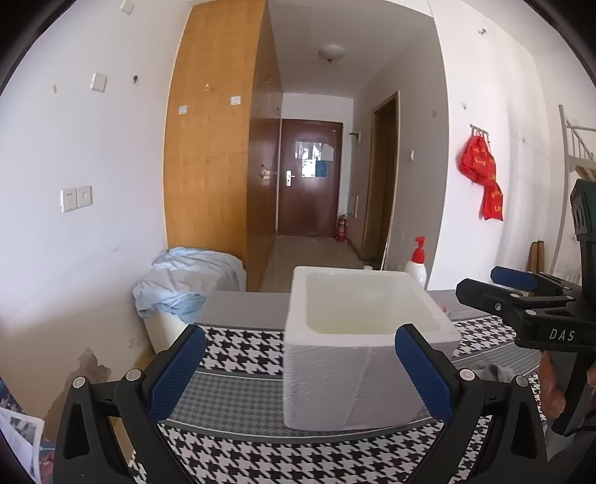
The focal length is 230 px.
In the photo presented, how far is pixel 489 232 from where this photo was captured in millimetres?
1339

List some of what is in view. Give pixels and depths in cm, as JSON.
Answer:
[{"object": "tall wooden wardrobe", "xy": [216, 149], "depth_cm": 123.5}, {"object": "crumpled light blue cloth", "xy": [186, 283], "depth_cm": 108.8}, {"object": "white foam box", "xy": [346, 380], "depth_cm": 18.8}]

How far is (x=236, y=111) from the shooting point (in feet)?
3.780

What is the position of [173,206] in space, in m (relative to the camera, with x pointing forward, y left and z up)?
(1.347, 0.847, 0.352)

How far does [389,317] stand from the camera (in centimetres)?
33.6

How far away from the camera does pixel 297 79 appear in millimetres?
2627

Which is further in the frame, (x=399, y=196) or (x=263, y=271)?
(x=263, y=271)

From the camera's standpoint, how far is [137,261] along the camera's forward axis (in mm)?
1076

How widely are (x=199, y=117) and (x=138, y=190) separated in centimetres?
59.2

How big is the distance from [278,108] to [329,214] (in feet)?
6.533

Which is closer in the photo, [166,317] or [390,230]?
[166,317]

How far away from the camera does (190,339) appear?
3.61 inches

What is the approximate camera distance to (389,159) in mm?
2385

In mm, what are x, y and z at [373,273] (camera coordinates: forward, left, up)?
(333, -111, -22)

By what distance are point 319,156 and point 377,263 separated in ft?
6.821

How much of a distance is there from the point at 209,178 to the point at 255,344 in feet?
3.992

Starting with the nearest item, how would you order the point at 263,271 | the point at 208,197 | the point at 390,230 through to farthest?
1. the point at 208,197
2. the point at 390,230
3. the point at 263,271

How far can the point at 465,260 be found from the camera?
4.644ft
